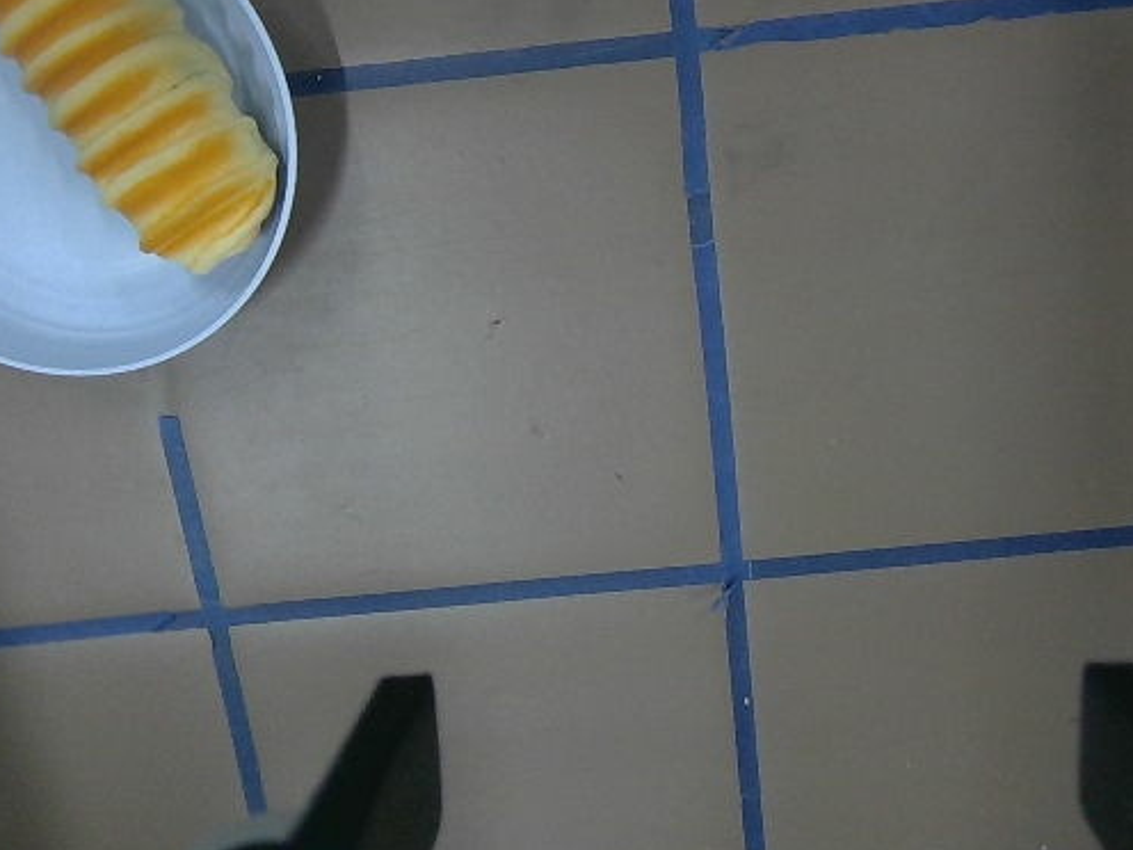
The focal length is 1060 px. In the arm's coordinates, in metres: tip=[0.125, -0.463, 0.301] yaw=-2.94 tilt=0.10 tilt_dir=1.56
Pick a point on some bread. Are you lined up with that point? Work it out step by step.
Bread: pixel (92, 26)
Going straight down, the gripper lands at: (718, 312)
Error right in the picture ≈ -0.233 m
Error up in the picture ≈ 0.120 m
Picture right, in the arm's axes = (cos(yaw), sin(yaw)) = (cos(-2.94), sin(-2.94)) = (-0.980, -0.200)
Picture up, in the arm's axes = (-sin(yaw), cos(yaw)) = (0.200, -0.980)
Move = error right × picture right + error up × picture up = -0.233 × (-0.980, -0.200) + 0.120 × (0.200, -0.980) = (0.252, -0.071) m
Target = tip + move = (0.125, -0.463) + (0.252, -0.071) = (0.377, -0.534) m
Distance to move = √(0.252² + (-0.071)²) = 0.262 m
Lined up (within 0.02 m)? 0.262 ≥ 0.02, so no
